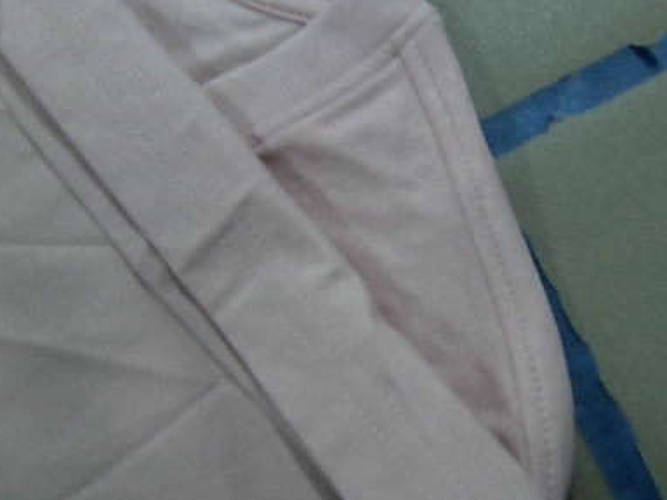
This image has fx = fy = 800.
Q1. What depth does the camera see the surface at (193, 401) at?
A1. 18.3 centimeters.

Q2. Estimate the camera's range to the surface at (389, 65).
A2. 19.2 centimeters.

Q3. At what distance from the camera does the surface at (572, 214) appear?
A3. 17.4 centimeters.

